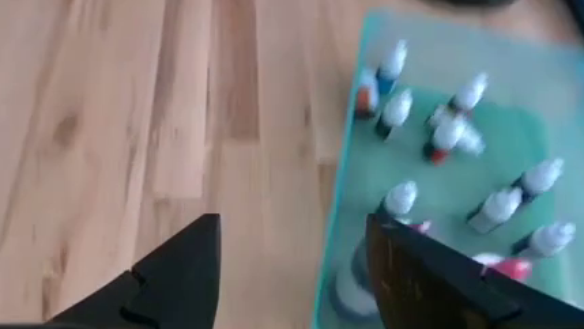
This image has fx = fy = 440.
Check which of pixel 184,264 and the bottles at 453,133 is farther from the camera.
bottles at 453,133
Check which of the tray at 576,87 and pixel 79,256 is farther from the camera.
tray at 576,87
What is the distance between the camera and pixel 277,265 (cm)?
30.5
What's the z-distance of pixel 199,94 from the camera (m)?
0.366
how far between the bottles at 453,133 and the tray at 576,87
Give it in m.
0.097
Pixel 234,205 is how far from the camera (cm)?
32.2
